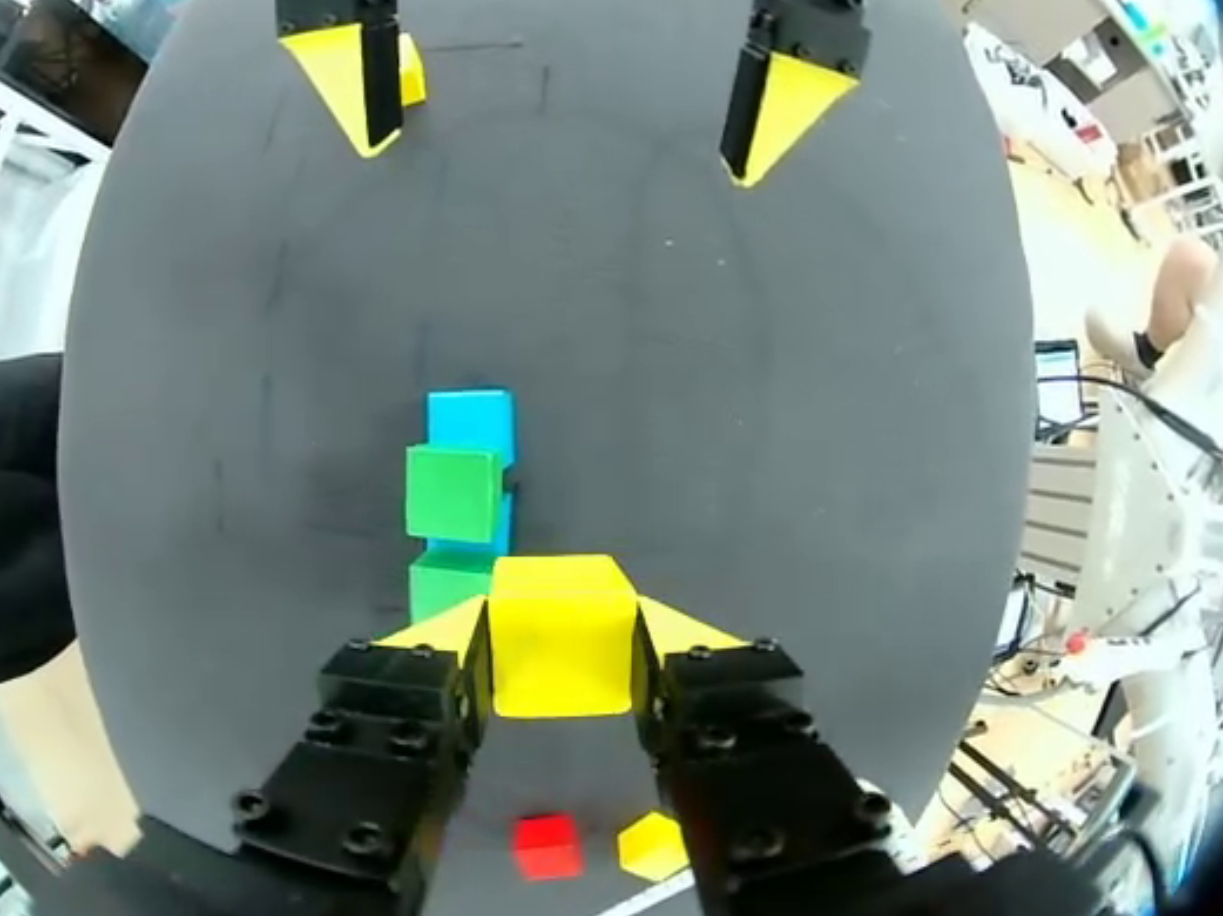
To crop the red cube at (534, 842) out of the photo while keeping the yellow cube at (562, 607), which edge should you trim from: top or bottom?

Bottom

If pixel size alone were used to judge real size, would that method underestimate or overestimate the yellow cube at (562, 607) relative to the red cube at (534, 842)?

Overestimate

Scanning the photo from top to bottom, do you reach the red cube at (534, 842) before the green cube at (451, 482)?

No

